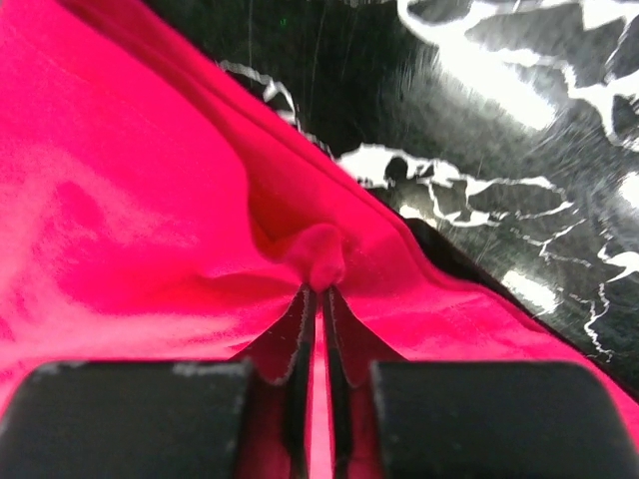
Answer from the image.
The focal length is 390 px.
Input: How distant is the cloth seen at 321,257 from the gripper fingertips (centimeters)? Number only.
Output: 1.9
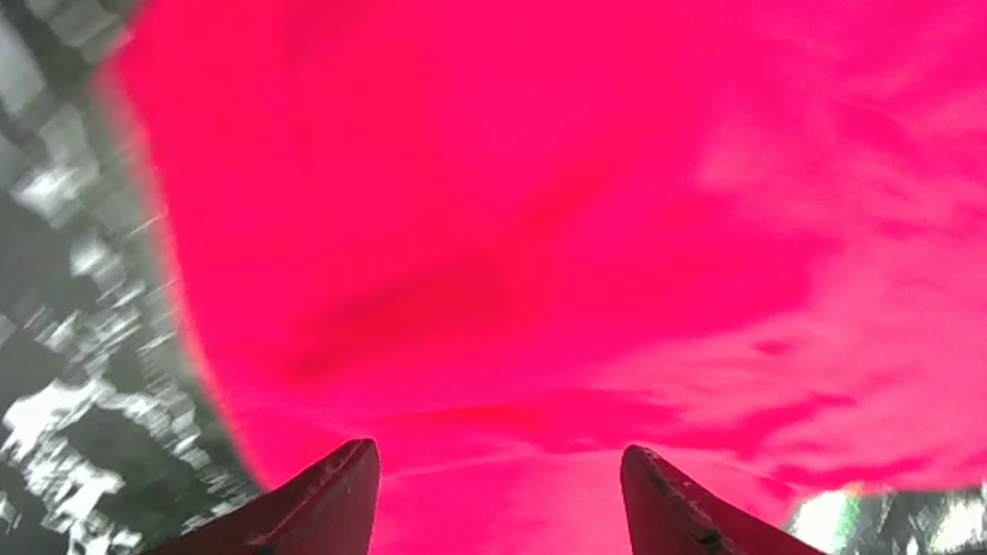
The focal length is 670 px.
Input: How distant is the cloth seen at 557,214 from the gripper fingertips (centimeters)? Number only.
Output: 9.1
